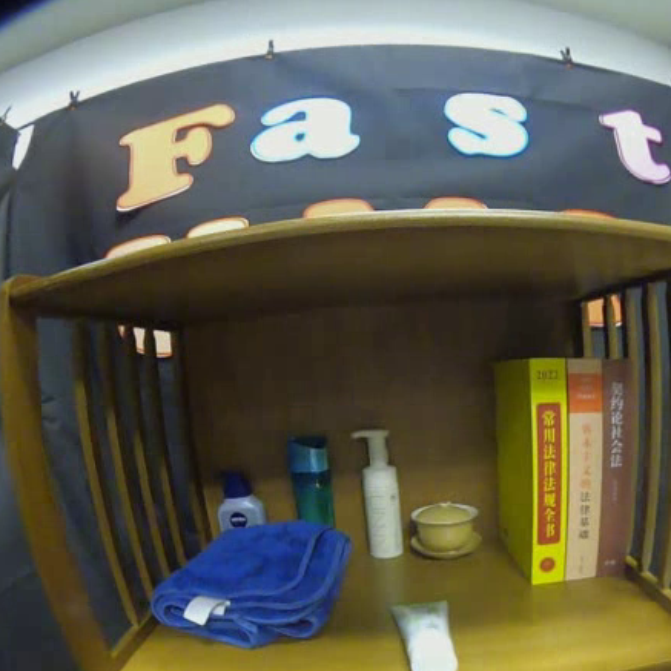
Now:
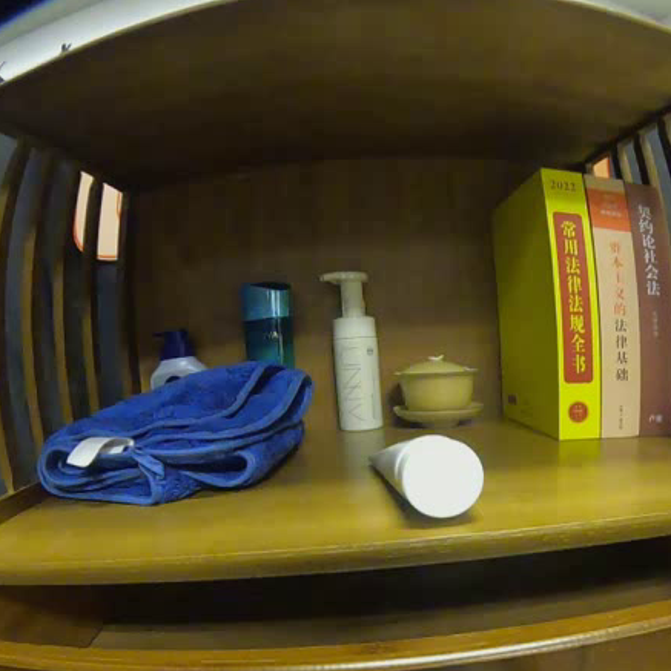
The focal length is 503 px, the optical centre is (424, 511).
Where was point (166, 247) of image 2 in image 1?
[215, 385]
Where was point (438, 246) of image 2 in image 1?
[449, 392]
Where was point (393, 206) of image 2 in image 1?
[411, 354]
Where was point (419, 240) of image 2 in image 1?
[433, 387]
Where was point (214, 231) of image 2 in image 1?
[255, 376]
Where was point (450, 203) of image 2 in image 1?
[461, 349]
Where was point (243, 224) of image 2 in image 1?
[280, 371]
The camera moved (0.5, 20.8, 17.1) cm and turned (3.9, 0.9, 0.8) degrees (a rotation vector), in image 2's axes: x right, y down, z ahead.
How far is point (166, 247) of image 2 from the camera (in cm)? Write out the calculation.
In image 1: (215, 385)
Lens distortion: too large to triangulate
Depth: about 44.9 cm
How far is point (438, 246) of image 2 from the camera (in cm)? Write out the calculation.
In image 1: (449, 392)
Lens distortion: too large to triangulate
Depth: about 49.9 cm
